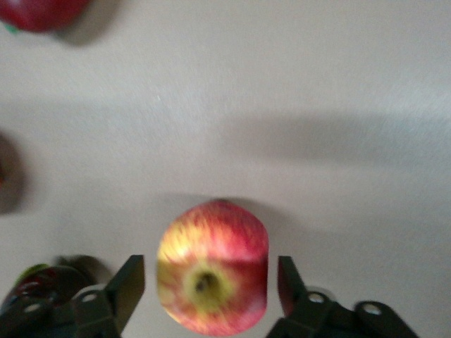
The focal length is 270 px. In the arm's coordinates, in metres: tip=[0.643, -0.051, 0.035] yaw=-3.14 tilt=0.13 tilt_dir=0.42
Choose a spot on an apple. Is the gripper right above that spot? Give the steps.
Apple: at (212, 267)
Spot straight below the gripper: (210, 275)
Gap right in the image ≈ 0.006 m
Gap up in the image ≈ 0.018 m
Image right, in the arm's axes = (cos(yaw), sin(yaw)) = (cos(-3.14), sin(-3.14)) = (-1.000, -0.002)
Image up, in the arm's axes = (-sin(yaw), cos(yaw)) = (0.002, -1.000)
Move = gap right × image right + gap up × image up = 0.006 × (-1.000, -0.002) + 0.018 × (0.002, -1.000) = (-0.006, -0.018) m
Goal = tip + move = (0.643, -0.051) + (-0.006, -0.018) = (0.637, -0.069) m
Length of the move = √((-0.006)² + (-0.018)²) = 0.019 m
Lined up (within 0.02 m)? 0.019 < 0.02, so yes
